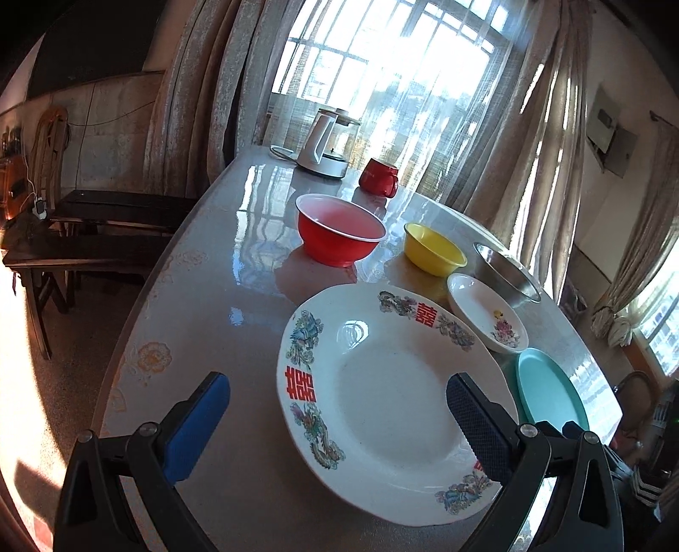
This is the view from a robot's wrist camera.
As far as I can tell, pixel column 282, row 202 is 40.3 centimetres from the camera.
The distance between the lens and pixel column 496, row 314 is 35.5 centimetres.
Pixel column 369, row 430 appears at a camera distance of 15.6 centimetres.
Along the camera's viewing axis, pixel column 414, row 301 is 23.9 centimetres out.
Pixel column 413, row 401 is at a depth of 18.6 centimetres.
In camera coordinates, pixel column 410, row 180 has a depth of 112.9 centimetres.
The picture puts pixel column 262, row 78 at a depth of 66.7 centimetres.
